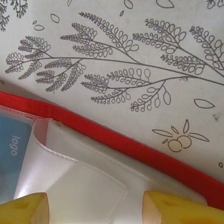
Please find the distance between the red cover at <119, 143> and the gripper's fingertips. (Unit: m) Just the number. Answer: 0.026
